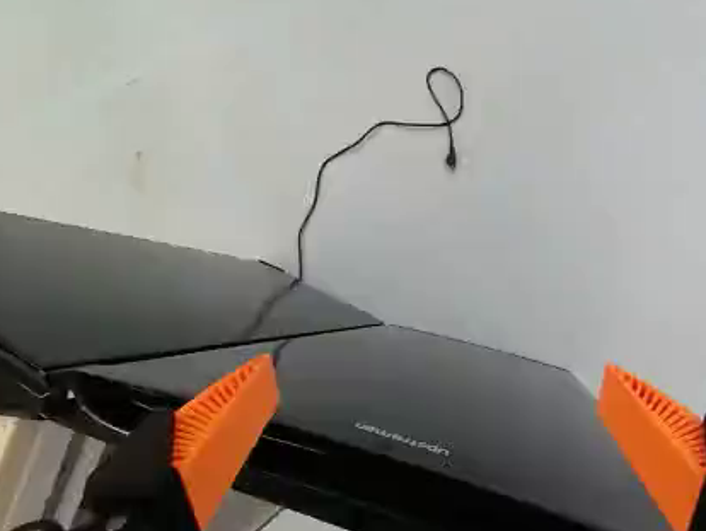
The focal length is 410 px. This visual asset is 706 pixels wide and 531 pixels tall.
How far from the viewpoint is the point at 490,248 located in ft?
3.310

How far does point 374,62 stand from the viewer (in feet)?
3.872

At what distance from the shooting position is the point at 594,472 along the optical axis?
0.904 ft

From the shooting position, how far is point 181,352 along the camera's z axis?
40.8 cm

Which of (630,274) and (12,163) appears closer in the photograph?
(630,274)

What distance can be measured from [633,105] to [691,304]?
51.7cm

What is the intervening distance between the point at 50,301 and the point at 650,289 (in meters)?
1.064

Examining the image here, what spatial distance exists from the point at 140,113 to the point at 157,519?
1525 mm

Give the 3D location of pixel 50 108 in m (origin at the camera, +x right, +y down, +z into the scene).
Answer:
(-0.950, -0.501, 1.553)

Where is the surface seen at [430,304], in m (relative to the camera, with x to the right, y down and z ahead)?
(0.203, 0.104, 1.048)

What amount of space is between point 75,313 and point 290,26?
1143 millimetres

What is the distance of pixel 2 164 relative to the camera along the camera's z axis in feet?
5.236

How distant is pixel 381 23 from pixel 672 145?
0.851 m

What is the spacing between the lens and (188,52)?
1395 millimetres

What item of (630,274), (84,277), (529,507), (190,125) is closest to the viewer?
(529,507)

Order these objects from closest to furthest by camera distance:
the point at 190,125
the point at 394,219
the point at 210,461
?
the point at 210,461 < the point at 394,219 < the point at 190,125

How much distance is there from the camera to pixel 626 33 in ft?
3.090

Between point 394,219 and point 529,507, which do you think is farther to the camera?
point 394,219

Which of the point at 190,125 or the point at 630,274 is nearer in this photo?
the point at 630,274

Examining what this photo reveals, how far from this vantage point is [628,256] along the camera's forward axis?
884 mm

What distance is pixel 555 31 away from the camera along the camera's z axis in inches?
39.69

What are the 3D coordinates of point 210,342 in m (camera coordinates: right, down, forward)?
(-0.141, 0.080, 0.458)

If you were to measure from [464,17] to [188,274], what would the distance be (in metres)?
0.964
